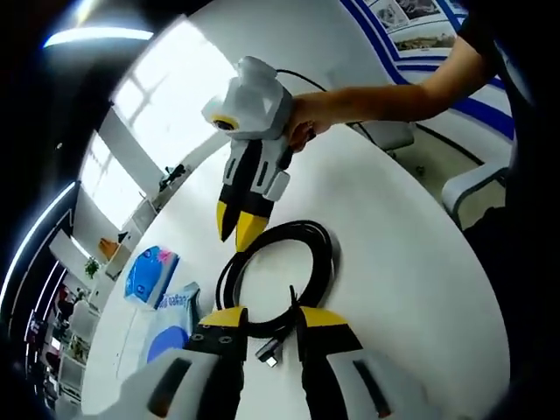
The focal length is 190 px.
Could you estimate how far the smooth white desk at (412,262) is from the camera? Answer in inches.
4.6 inches
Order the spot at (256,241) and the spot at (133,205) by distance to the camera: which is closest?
the spot at (256,241)
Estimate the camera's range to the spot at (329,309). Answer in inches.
5.3 inches
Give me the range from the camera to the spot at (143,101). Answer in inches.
66.6 inches
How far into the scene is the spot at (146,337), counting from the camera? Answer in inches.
7.2 inches
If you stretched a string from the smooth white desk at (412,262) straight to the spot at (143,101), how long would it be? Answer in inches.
122.2 inches
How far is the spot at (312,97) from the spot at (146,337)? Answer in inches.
15.7 inches
